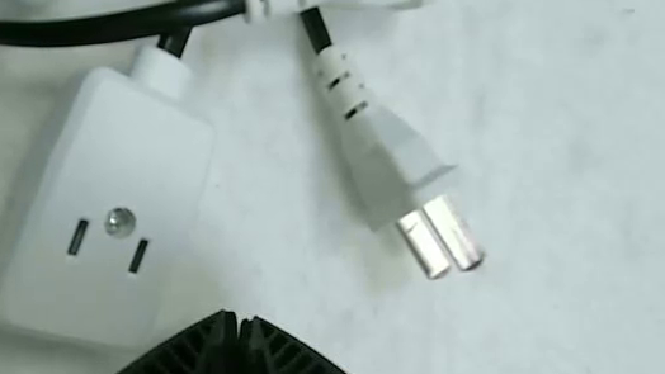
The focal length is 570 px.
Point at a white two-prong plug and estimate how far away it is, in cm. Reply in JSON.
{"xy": [401, 178], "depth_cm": 11.0}
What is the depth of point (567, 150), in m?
0.135
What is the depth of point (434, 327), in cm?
13.8
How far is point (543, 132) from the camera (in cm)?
13.4
